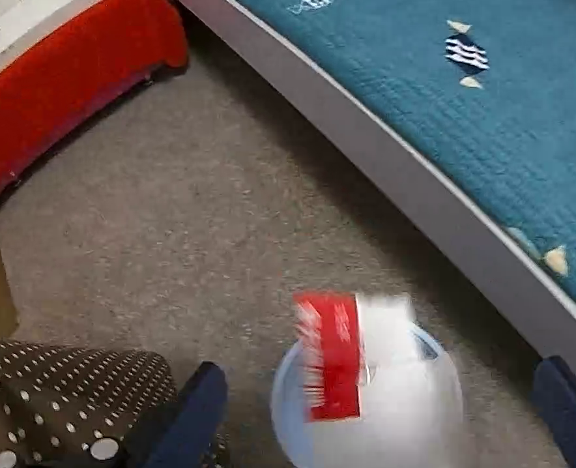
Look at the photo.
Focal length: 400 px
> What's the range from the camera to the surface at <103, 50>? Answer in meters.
0.896 meters
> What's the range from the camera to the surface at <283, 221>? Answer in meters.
0.892 meters
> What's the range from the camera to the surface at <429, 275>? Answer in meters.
0.801 meters
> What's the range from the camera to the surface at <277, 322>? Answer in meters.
0.797 meters
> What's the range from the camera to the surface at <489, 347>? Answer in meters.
0.720 meters
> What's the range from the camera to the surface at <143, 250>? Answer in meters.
0.896 meters
